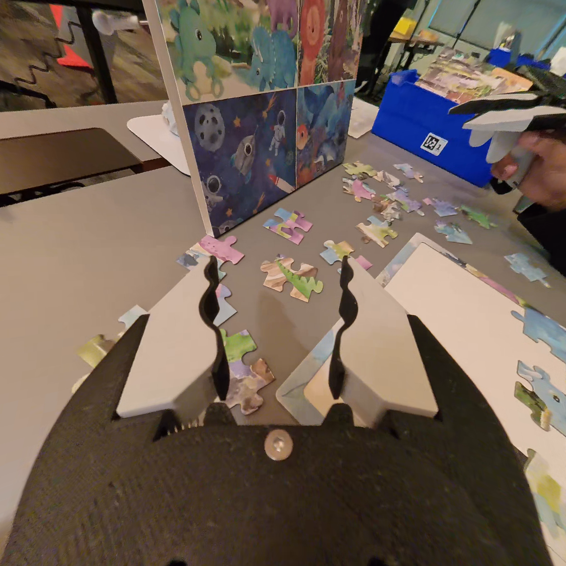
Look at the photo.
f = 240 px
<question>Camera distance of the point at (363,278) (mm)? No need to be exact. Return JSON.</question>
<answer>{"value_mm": 112}</answer>
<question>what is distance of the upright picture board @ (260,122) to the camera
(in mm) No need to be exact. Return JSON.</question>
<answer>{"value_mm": 232}</answer>
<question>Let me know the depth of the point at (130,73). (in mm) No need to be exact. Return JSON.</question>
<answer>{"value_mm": 2143}</answer>
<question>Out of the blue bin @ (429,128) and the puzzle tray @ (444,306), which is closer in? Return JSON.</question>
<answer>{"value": "puzzle tray"}</answer>
